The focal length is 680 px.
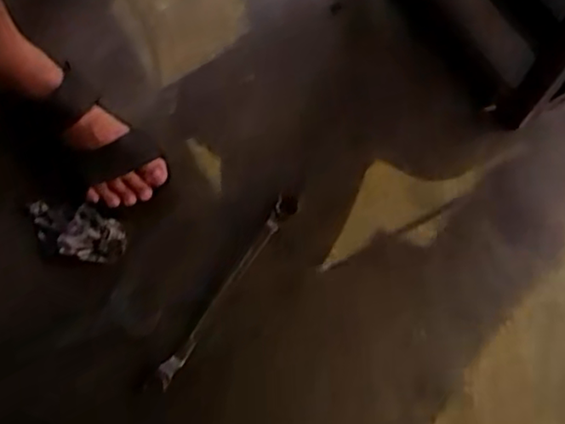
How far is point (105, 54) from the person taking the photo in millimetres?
851

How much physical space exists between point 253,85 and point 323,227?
0.696ft

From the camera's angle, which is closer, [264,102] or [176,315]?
[176,315]

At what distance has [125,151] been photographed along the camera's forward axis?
816 mm

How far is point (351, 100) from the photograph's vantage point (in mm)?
861

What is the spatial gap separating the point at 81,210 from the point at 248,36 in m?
0.323

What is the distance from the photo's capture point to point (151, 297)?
0.780 m

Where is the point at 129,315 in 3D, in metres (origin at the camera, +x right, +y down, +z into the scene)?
(-0.176, 0.119, 0.777)

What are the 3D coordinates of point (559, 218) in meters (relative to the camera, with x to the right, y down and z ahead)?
(0.325, 0.007, 0.797)

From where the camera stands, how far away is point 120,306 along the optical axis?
0.782 meters

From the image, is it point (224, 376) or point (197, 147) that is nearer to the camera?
point (224, 376)

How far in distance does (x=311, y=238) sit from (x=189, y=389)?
0.219 metres

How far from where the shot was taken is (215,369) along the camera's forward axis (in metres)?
0.730

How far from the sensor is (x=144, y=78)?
86.4cm

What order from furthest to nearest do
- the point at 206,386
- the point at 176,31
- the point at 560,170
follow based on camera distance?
the point at 176,31, the point at 560,170, the point at 206,386

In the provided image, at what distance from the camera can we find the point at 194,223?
2.622 ft

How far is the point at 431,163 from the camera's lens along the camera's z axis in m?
0.827

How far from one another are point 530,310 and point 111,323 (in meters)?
0.476

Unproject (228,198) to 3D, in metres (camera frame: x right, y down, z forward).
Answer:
(-0.065, -0.016, 0.805)

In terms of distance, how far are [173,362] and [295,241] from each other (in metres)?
0.194

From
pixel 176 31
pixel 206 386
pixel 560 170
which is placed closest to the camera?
pixel 206 386

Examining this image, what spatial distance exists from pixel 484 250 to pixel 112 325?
1.431ft

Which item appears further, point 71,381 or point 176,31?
point 176,31
